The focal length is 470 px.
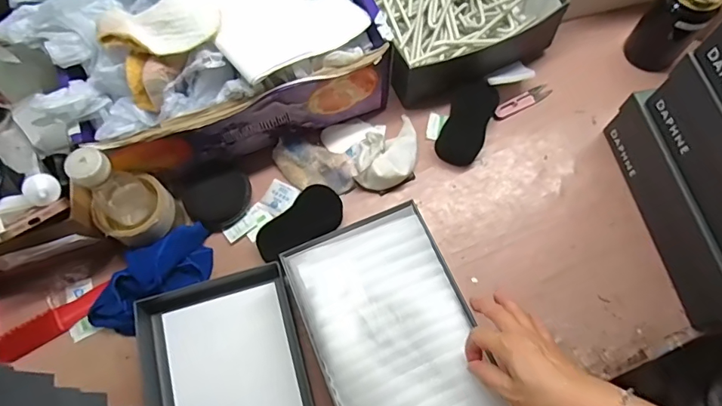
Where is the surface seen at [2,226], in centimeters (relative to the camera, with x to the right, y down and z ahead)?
(-43.7, 2.9, 57.0)

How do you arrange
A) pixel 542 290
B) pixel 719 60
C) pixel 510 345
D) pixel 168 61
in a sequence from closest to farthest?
pixel 510 345
pixel 719 60
pixel 168 61
pixel 542 290

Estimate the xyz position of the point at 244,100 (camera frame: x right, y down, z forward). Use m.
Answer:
(-0.141, -0.124, 0.567)

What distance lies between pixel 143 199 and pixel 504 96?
21.46 inches

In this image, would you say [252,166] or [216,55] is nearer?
[216,55]

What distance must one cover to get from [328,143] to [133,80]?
0.900 ft

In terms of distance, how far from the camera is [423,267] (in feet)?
1.787

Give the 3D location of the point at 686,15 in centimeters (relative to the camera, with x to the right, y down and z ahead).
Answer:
(43.7, -25.2, 62.9)

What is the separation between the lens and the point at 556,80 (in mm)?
730

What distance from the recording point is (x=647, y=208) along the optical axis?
63.5 centimetres

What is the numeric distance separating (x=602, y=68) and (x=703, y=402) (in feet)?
1.842

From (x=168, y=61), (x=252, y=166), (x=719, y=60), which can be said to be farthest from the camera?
(x=252, y=166)

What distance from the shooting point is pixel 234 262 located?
635 mm

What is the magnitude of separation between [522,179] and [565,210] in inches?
2.85

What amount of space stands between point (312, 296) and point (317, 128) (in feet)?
0.907

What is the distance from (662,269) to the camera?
62.1 centimetres

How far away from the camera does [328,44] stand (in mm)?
586

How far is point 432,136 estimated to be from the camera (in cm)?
70.3

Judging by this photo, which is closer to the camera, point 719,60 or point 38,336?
point 719,60

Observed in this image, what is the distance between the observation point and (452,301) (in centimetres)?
53.2

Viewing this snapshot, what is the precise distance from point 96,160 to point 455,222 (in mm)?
447

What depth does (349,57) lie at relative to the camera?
22.76 inches

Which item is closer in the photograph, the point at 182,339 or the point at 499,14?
the point at 182,339
